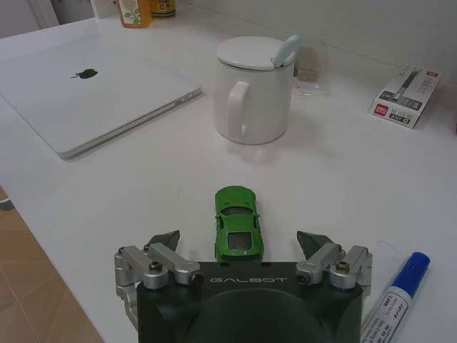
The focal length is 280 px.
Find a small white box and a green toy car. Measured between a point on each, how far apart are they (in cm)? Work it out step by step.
Small white box: at (408, 88), depth: about 38.5 cm
Green toy car: at (238, 221), depth: about 22.3 cm
Offset in the image plane: about 29.0 cm
Depth offset = 38.5 - 22.3 = 16.2 cm
Total distance = sqrt(offset in the image plane^2 + depth offset^2) = sqrt(29.0^2 + 16.2^2) = 33.2 cm
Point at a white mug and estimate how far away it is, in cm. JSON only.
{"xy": [252, 89], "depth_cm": 27.9}
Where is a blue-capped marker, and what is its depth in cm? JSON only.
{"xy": [394, 299], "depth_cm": 19.5}
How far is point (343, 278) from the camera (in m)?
0.122
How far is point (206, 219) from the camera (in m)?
0.254
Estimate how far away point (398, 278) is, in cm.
20.5
